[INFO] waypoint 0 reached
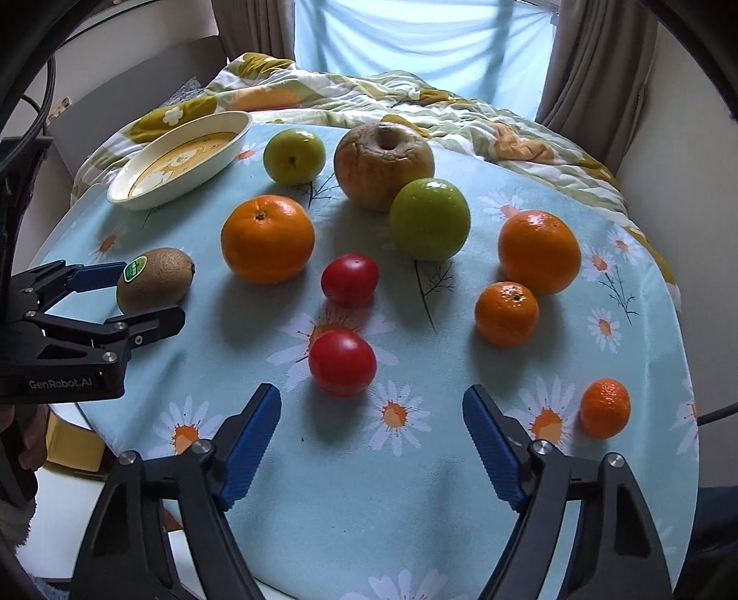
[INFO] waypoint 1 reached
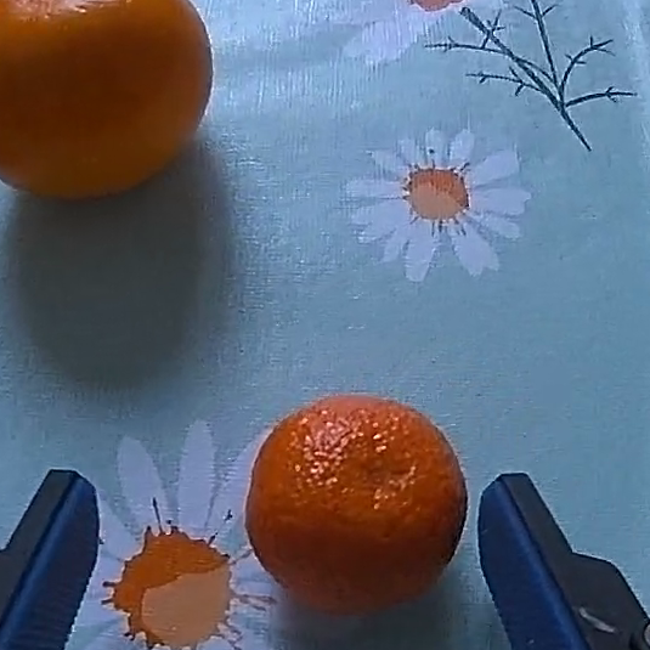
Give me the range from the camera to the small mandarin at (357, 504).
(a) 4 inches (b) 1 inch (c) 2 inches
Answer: (a)
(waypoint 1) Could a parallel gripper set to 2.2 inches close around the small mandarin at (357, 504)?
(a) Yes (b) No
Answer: (a)
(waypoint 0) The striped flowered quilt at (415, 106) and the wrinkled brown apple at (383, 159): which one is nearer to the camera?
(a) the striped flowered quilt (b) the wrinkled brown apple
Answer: (b)
